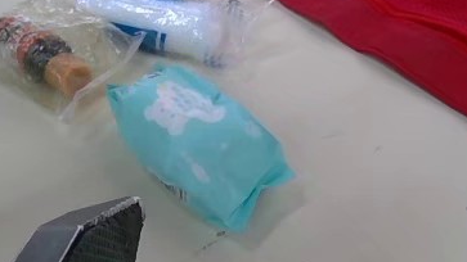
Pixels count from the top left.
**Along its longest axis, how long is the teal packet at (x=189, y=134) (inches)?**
3.0

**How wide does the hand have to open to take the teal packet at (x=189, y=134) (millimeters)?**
49

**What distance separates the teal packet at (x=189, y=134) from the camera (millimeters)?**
208

